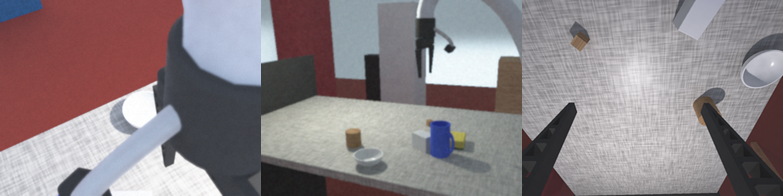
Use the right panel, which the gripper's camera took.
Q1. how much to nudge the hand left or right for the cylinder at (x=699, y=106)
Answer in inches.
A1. It comes to 6.3 in to the right.

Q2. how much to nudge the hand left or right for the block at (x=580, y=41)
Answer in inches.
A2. It comes to 4.7 in to the left.

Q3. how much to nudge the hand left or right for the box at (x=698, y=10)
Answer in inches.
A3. It comes to 3.8 in to the right.

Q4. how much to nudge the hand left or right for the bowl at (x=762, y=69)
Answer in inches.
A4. It comes to 11.7 in to the right.

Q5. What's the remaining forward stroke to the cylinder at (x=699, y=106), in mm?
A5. Something like 215 mm.

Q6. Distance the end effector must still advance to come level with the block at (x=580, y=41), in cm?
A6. Still 22.0 cm.

